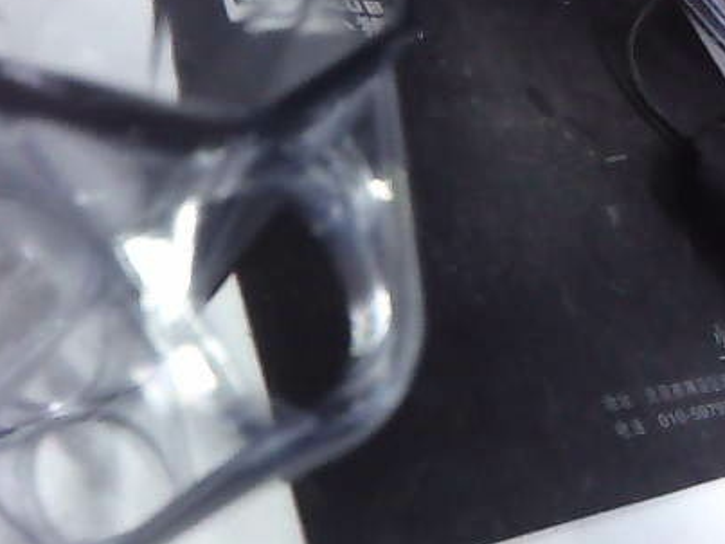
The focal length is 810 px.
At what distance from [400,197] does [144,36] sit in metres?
0.08

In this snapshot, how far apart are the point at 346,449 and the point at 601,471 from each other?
0.236ft

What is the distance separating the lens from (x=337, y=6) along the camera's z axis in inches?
10.09

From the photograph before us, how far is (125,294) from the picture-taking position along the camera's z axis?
174mm

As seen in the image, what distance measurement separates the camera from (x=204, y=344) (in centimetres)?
17.6

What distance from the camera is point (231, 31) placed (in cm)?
22.9

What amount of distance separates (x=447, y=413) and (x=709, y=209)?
14.0cm

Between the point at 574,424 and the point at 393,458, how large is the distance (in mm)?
57

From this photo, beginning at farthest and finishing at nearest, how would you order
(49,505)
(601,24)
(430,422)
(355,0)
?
(601,24), (355,0), (430,422), (49,505)

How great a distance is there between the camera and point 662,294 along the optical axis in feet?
0.84

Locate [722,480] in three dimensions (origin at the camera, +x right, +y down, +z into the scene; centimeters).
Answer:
(10.0, 5.8, 22.7)

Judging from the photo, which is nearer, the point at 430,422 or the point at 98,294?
the point at 98,294

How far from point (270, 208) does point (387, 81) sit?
0.227ft

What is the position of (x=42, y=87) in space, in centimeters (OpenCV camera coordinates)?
(-7.4, -4.3, 19.2)

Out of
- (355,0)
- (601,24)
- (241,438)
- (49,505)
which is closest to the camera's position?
(49,505)

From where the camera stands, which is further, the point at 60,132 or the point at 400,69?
the point at 400,69

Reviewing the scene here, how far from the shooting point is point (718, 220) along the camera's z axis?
277 mm

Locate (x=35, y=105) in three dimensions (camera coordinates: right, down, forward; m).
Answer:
(-0.075, -0.038, 0.188)

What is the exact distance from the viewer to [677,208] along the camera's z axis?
0.934ft

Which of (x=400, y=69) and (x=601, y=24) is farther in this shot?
(x=601, y=24)

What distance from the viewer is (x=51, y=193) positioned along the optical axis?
0.585 ft

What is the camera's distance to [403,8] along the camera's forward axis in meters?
0.27

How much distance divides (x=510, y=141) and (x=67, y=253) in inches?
5.71
